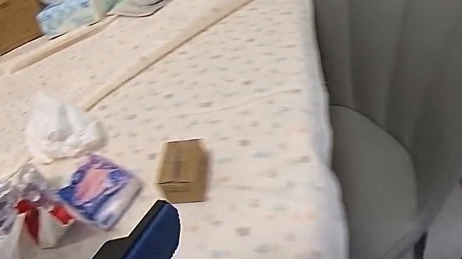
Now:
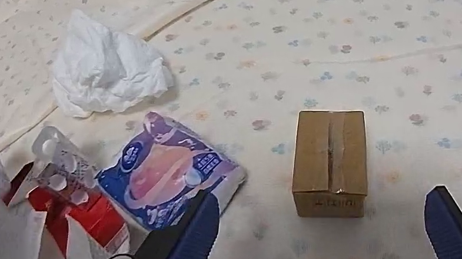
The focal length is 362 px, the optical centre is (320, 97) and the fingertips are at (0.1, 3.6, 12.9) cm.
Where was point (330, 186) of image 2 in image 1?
[176, 178]
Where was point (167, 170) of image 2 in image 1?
[96, 181]
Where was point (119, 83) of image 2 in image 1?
[69, 137]
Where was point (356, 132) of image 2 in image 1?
[193, 150]
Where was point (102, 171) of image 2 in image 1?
[60, 189]
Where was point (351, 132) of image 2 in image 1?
[190, 150]
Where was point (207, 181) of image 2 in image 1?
[117, 185]
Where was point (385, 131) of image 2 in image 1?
[223, 152]
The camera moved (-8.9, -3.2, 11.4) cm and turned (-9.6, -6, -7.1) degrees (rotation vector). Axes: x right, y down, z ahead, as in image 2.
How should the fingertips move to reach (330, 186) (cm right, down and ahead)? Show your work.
Same point in image 1: (176, 178)
Lens distortion: too large to triangulate
Estimated depth ≈ 14.9 cm
Right of the camera = (x − centre x) × depth / focal length = (330 − 320) × 14.9 / 362 = 0.4 cm
Down from the camera = (y − centre y) × depth / focal length = (186 − 97) × 14.9 / 362 = 3.7 cm
From the fingertips = (right, down, depth) − fingertips = (0.4, 3.7, 14.9) − (0.1, 3.6, 12.9) = (0.3, 0.1, 2.0) cm
Would the fingertips close on that exact spot? no
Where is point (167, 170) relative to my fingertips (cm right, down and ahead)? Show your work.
Same point in image 1: (96, 181)
Lens distortion: too large to triangulate
Estimated depth ≈ 16.3 cm
Right of the camera ≈ -7.5 cm
Down from the camera ≈ 3.6 cm
From the fingertips = (right, down, depth) − fingertips = (-7.5, 3.6, 16.3) − (0.1, 3.6, 12.9) = (-7.6, 0.0, 3.4) cm
Would the fingertips close on that exact spot? no
